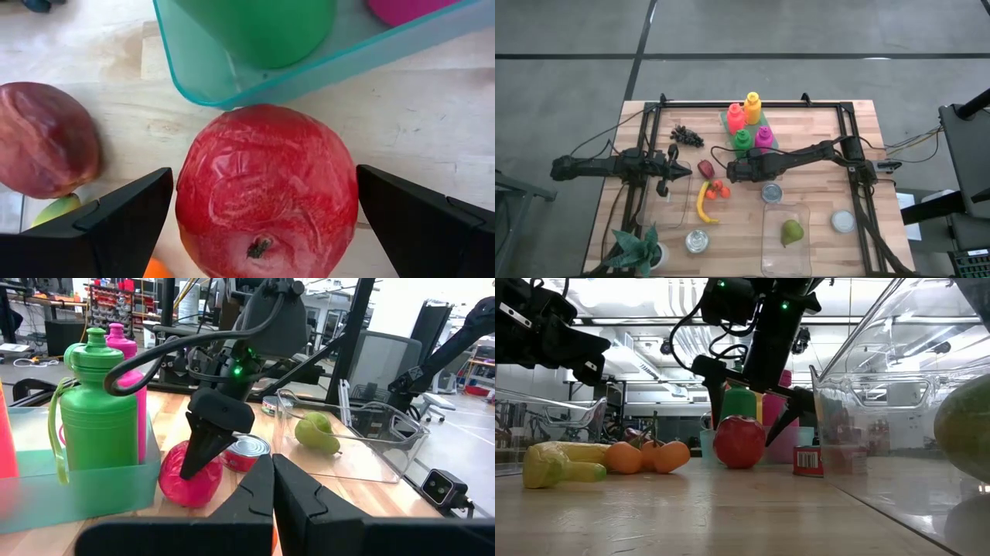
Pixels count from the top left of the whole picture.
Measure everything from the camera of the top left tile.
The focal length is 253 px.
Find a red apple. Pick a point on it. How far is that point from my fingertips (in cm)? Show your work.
Where the fingertips would meet: pixel (270, 181), depth ≈ 10.9 cm
Red apple: pixel (267, 192), depth ≈ 7.6 cm
Ahead = object depth − fingertip depth = 7.6 − 10.9 = -3.3 cm
Right of the fingertips ≈ -0.4 cm
Down from the fingertips ≈ -0.2 cm
Total distance = √(ahead² + right² + down²) = √((-3.3)² + (-0.4)² + (-0.2)²) = 3.3 cm
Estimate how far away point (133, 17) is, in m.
0.187
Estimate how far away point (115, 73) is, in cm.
19.0
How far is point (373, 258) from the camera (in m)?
0.137
